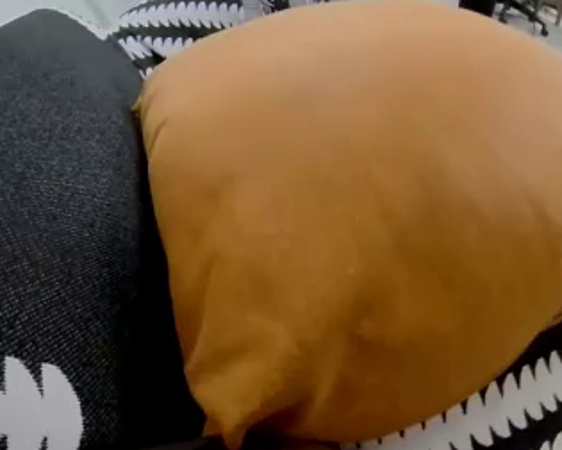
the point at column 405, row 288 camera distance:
0.107 m
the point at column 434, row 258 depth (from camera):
0.109 m
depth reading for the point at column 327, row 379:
0.095 m
